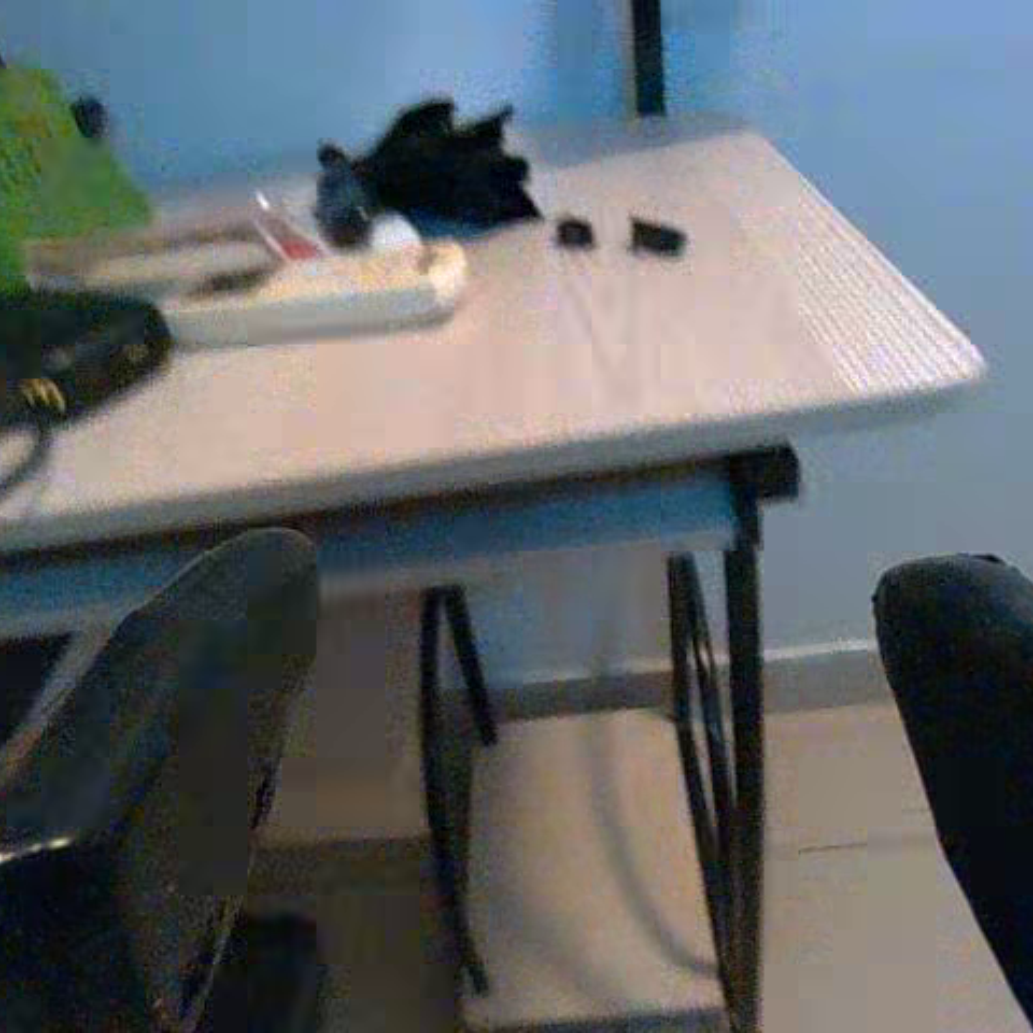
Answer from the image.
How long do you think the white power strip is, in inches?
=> At its longest, the white power strip measures roughly 5.0 inches.
